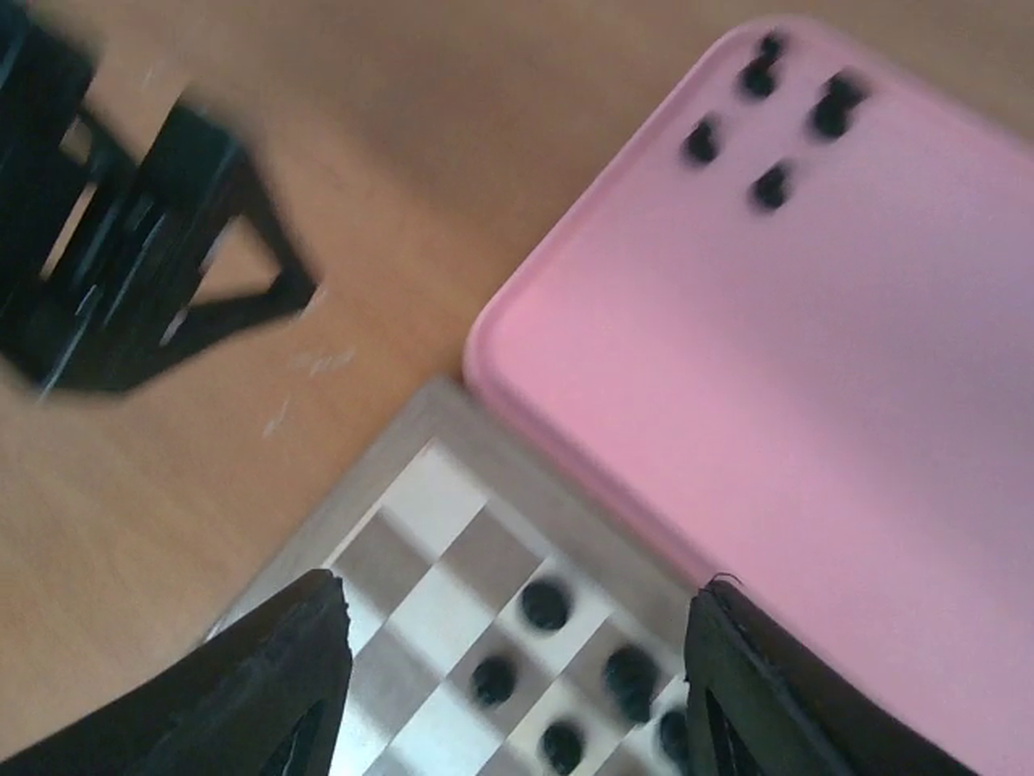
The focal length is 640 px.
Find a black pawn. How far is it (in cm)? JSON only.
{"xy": [543, 598], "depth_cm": 23.3}
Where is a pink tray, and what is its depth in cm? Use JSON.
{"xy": [792, 388], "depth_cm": 25.9}
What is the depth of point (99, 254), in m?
0.12
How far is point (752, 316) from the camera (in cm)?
26.7
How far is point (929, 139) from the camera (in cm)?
26.9
